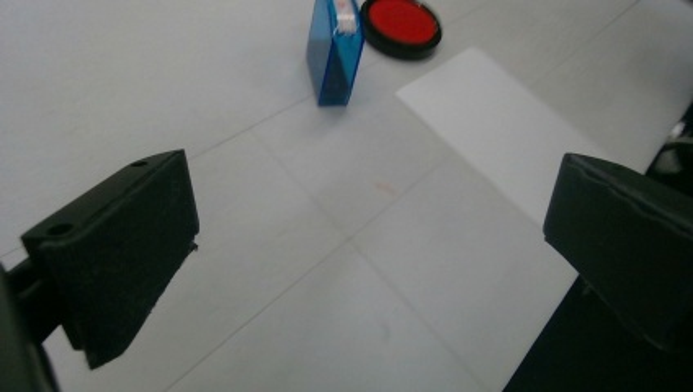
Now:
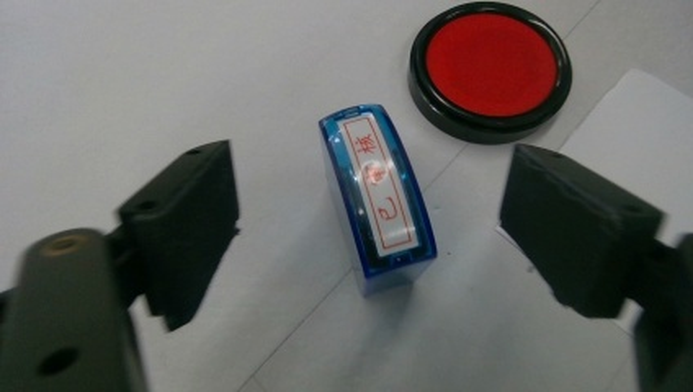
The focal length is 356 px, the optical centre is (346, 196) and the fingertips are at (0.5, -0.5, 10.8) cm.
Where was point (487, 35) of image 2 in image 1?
[402, 8]
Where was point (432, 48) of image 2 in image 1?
[371, 8]
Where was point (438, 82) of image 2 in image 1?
[374, 21]
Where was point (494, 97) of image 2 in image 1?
[403, 34]
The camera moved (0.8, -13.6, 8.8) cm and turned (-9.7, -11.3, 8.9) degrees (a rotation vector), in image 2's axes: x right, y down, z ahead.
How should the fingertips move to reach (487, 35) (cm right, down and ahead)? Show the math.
Match in image 1: (402, 8)
Lens distortion: small
With the camera's turn undone = (402, 8) rotated by (9.7, 11.3, -8.9) degrees = (448, -103)
Disparity in y = -103 - 35 = -138 px
Pixels from centre = -103 - 196 = -299 px
Depth = (focal length * move down - pixels from centre * move ahead) / disparity = (356 * (-13.6) - (-299) * 8.8) / (-138) = (-4841.6 - (-2631.2)) / (-138) = -2210.4 / (-138) = 16.0 cm
Right of the camera = (x - centre x) * depth / focal length = (487 - 346) * 16.0 / 356 = 6.3 cm
Down from the camera = (y - centre y) * depth / focal length = (35 - 196) * 16.0 / 356 = -7.2 cm
From the fingertips = (right, down, depth) - fingertips = (6.3, -7.2, 16.0) - (0.5, -0.5, 10.8) = (5.8, -6.7, 5.2) cm
Between the fingers? no
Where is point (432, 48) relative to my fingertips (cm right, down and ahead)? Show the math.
Match in image 1: (371, 8)
Lens distortion: small
With the camera's turn undone = (371, 8) rotated by (9.7, 11.3, -8.9) degrees = (411, -92)
Disparity in y = -92 - 48 = -140 px
Pixels from centre = -92 - 196 = -288 px
Depth = (focal length * move down - pixels from centre * move ahead) / disparity = (356 * (-13.6) - (-288) * 8.8) / (-140) = (-4841.6 - (-2534.4)) / (-140) = -2307.2 / (-140) = 16.5 cm
Right of the camera = (x - centre x) * depth / focal length = (432 - 346) * 16.5 / 356 = 4.0 cm
Down from the camera = (y - centre y) * depth / focal length = (48 - 196) * 16.5 / 356 = -6.9 cm
From the fingertips = (right, down, depth) - fingertips = (4.0, -6.9, 16.5) - (0.5, -0.5, 10.8) = (3.5, -6.4, 5.7) cm
Between the fingers? no
